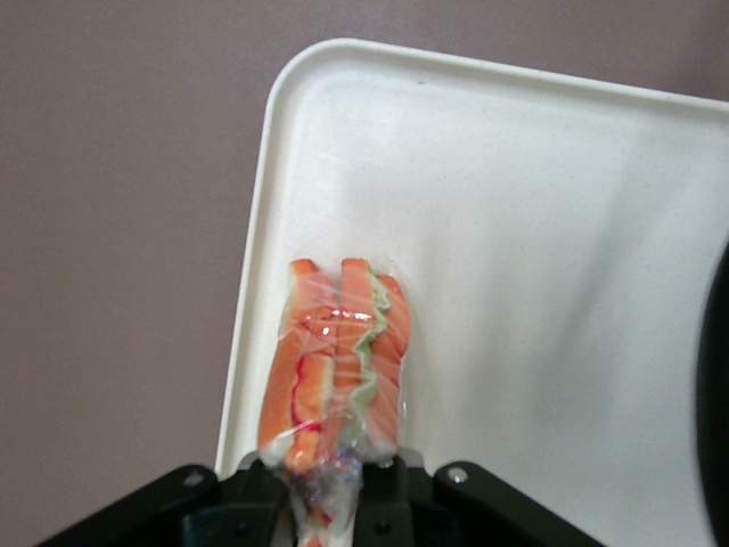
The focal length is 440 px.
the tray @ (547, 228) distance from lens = 189 mm
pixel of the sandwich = (336, 359)
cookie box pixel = no cookie box in this image
